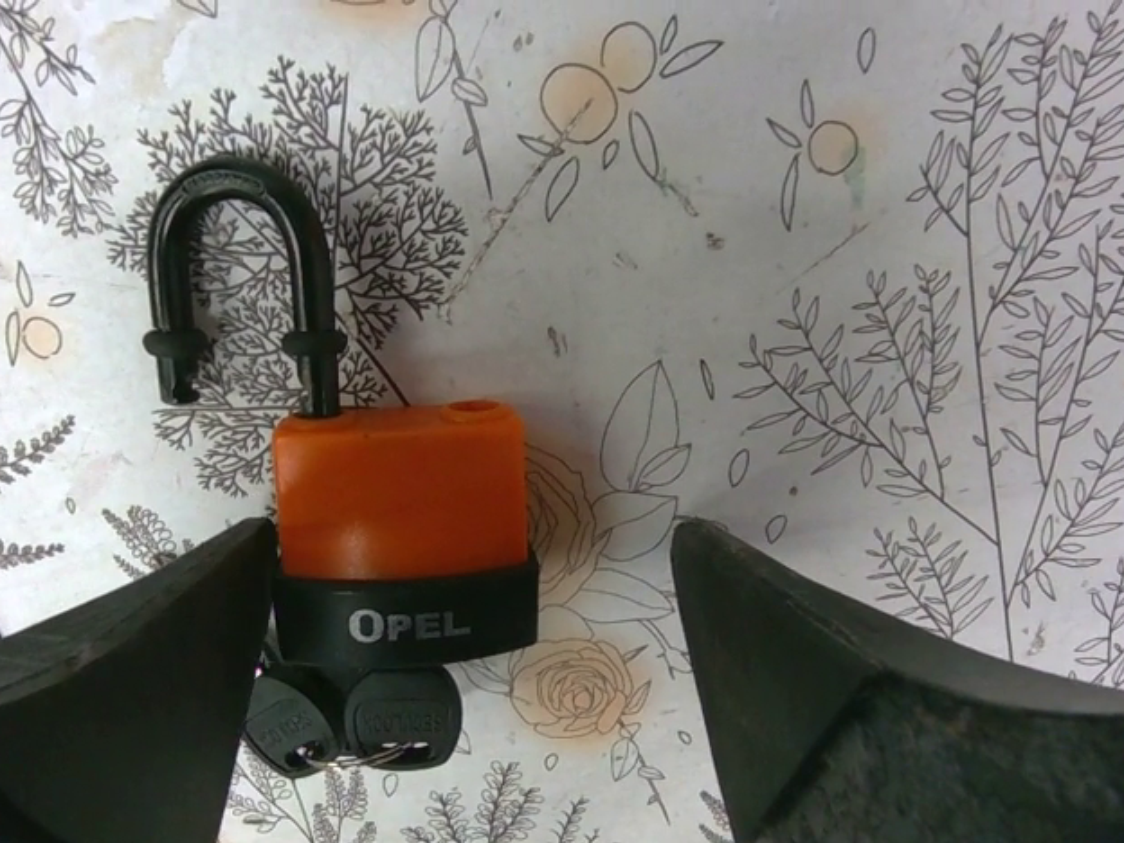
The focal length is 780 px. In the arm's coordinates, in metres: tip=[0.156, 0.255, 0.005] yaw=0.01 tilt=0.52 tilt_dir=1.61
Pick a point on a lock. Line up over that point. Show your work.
Lock: pixel (409, 568)
Where the gripper would land: (473, 536)
Offset right in the image ≈ -0.010 m
Offset up in the image ≈ 0.004 m
Image right, in the arm's axes = (cos(yaw), sin(yaw)) = (cos(0.01), sin(0.01)) = (1.000, 0.010)
Image up, in the arm's axes = (-sin(yaw), cos(yaw)) = (-0.010, 1.000)
Move = offset right · image right + offset up · image up = -0.010 · (1.000, 0.010) + 0.004 · (-0.010, 1.000) = (-0.010, 0.004) m
Goal = tip + move = (0.156, 0.255) + (-0.010, 0.004) = (0.146, 0.259) m
Length of the move = √((-0.010)² + 0.004²) = 0.011 m
Lined up before the move (within 0.02 m)? 0.011 < 0.02, so yes
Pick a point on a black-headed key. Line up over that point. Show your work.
Black-headed key: pixel (404, 710)
Where the gripper would land: (473, 536)
Offset right in the image ≈ -0.013 m
Offset up in the image ≈ -0.029 m
Image right, in the arm's axes = (cos(yaw), sin(yaw)) = (cos(0.01), sin(0.01)) = (1.000, 0.010)
Image up, in the arm's axes = (-sin(yaw), cos(yaw)) = (-0.010, 1.000)
Move = offset right · image right + offset up · image up = -0.013 · (1.000, 0.010) + (-0.029) · (-0.010, 1.000) = (-0.013, -0.029) m
Goal = tip + move = (0.156, 0.255) + (-0.013, -0.029) = (0.143, 0.226) m
Length of the move = √((-0.013)² + (-0.029)²) = 0.032 m
Lined up before the move (within 0.02 m)? 0.032 ≥ 0.02, so no
